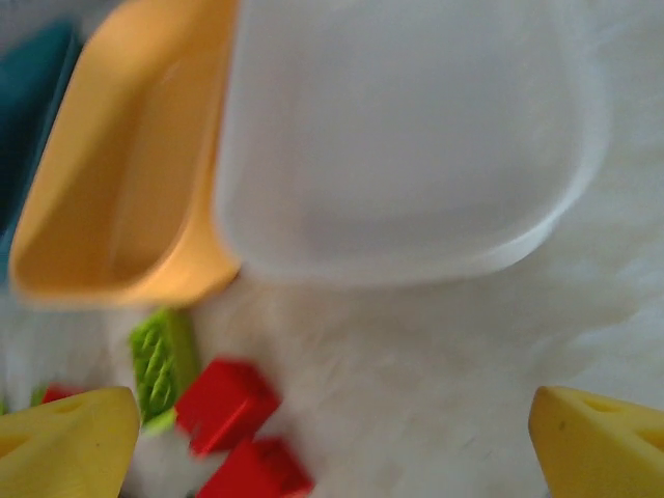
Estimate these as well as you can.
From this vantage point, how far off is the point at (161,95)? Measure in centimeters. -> 36.0
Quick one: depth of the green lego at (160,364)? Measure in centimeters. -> 24.2
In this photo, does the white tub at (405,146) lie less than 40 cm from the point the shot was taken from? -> Yes
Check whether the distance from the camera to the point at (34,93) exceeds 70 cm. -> No
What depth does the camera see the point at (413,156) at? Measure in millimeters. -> 233
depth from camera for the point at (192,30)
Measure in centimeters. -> 33.1
